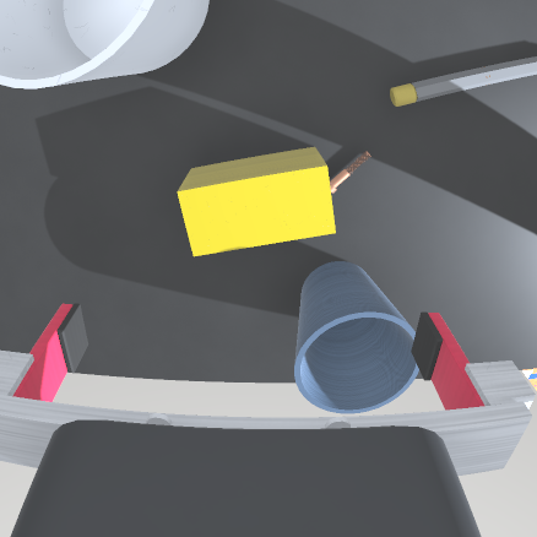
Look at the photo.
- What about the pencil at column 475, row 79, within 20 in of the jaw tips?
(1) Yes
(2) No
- 1
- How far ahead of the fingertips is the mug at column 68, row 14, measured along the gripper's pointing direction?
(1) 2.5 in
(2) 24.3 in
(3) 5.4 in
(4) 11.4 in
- 3
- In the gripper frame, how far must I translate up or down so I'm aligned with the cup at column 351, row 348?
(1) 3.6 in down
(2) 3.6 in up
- 1
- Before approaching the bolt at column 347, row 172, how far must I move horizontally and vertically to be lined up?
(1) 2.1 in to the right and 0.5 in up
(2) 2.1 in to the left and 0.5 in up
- 1
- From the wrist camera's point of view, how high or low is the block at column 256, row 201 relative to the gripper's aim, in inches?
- 0.3 in up
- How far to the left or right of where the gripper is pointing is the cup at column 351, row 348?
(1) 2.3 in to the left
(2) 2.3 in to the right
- 2
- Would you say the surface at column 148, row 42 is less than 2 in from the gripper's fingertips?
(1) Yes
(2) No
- 2
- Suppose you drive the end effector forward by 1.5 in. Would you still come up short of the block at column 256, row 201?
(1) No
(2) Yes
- 2
